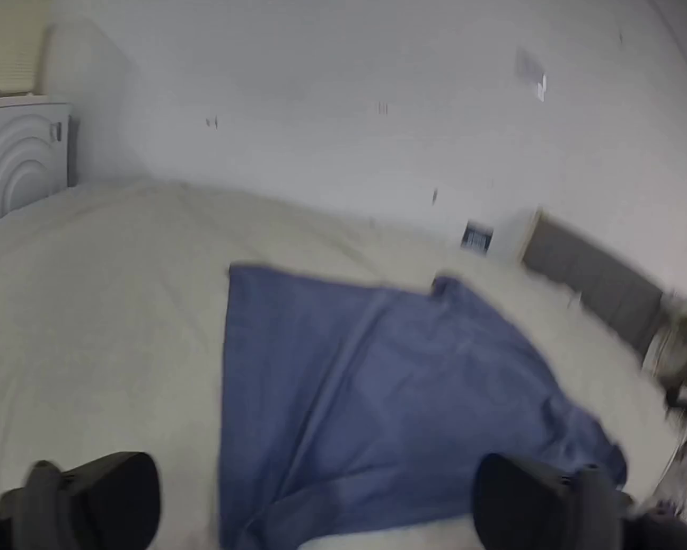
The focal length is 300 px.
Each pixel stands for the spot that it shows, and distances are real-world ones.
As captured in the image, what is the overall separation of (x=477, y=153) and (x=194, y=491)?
1.506 meters

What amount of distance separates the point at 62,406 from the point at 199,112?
1151 millimetres

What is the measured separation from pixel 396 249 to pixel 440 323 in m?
0.421

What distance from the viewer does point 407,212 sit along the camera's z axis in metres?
1.323

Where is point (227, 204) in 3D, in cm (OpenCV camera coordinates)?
(-34.2, -21.8, 84.6)

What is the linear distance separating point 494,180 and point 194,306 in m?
1.436

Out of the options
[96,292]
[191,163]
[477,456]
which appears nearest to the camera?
[477,456]

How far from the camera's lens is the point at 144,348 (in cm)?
27.8

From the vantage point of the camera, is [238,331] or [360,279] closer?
[238,331]

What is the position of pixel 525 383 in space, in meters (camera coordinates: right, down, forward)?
(0.302, 0.166, 0.417)

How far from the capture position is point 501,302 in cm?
76.3

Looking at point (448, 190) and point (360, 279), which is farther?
point (448, 190)

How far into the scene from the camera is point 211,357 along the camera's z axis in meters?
0.302

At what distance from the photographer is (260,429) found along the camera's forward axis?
0.794 ft

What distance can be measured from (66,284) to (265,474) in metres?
0.393

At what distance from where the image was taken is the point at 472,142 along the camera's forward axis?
4.054 ft

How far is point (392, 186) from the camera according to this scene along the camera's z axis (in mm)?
1262

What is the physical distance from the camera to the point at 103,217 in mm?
552

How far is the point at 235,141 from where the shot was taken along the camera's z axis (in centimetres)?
106.6

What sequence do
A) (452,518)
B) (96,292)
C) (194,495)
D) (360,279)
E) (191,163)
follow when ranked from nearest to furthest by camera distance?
(194,495) < (452,518) < (96,292) < (360,279) < (191,163)

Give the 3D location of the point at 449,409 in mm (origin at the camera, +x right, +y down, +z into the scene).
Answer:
(135, 162, 337)

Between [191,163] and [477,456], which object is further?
[191,163]

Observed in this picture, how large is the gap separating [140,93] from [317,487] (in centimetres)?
138.5
